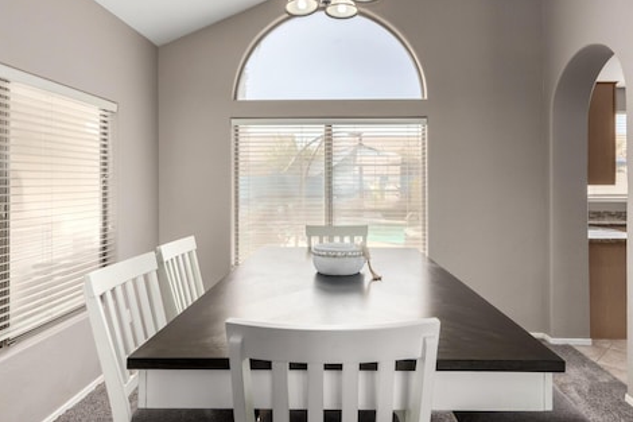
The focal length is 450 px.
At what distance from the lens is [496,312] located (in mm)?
1548

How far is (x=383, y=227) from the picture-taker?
390cm

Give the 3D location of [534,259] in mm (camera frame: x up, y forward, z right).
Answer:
(-399, 3724, 1816)

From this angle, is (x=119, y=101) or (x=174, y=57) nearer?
(x=119, y=101)

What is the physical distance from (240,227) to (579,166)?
2.85 m

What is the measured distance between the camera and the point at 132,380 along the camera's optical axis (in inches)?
64.8

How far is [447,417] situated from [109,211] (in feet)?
8.37

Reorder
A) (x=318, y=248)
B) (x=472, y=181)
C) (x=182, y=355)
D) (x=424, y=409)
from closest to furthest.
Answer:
(x=424, y=409) → (x=182, y=355) → (x=318, y=248) → (x=472, y=181)

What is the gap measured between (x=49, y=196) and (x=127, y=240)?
3.08 feet

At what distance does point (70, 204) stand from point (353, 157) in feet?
7.04

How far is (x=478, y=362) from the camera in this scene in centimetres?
113

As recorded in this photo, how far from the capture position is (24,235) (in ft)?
7.72

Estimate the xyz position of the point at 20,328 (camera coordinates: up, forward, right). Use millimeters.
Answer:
(-578, 2335, -1469)

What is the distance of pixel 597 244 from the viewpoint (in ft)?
11.7

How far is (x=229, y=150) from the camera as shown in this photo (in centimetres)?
388

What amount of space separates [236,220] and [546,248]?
263 cm

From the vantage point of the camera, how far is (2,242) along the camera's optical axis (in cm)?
221

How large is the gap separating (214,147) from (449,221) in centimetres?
209

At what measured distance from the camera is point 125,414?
1.49 meters

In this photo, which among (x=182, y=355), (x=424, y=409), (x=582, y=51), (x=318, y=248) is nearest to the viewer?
(x=424, y=409)

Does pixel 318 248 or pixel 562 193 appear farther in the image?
pixel 562 193

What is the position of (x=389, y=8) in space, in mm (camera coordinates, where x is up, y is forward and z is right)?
(1715, 3699, 624)

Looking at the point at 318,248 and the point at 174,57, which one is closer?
the point at 318,248
